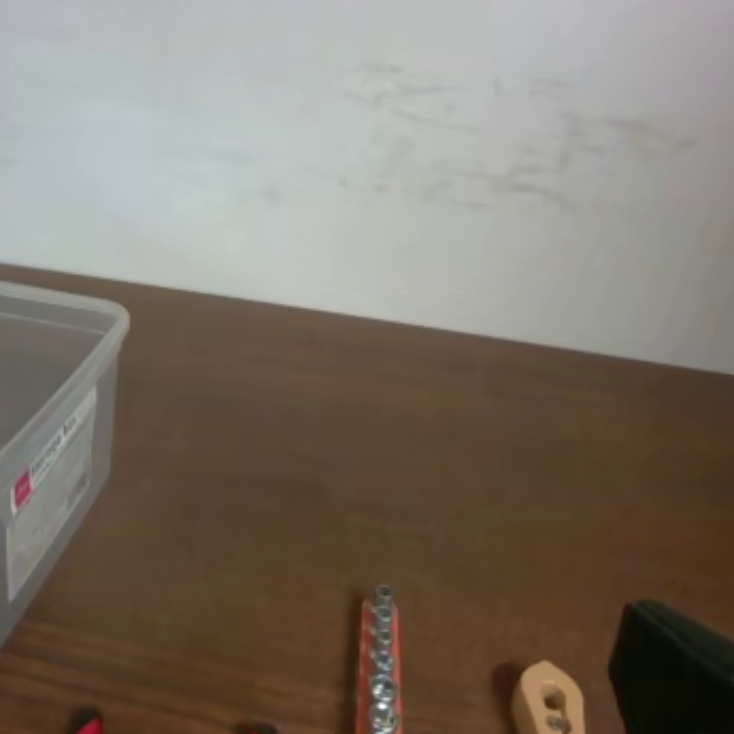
<question>Sorting the image centre and the wooden handle by x ascending, which comes first, the centre or the object?</question>
<answer>the centre</answer>
<question>Sweeping your eyes across from the left edge, would the wooden handle be seen after or before the midpoint?</question>
<answer>after</answer>
